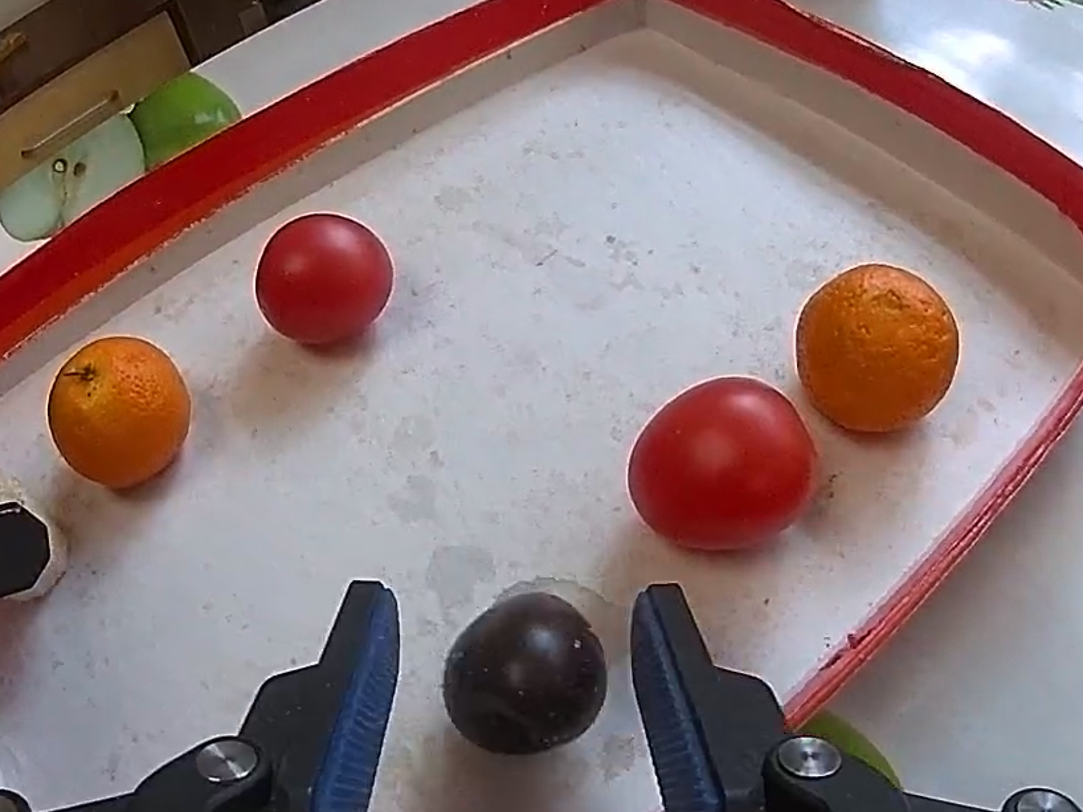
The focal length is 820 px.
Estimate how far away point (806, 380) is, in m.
0.162
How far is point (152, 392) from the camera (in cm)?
17.0
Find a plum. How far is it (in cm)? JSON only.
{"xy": [524, 673], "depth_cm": 11.5}
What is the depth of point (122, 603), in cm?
16.4
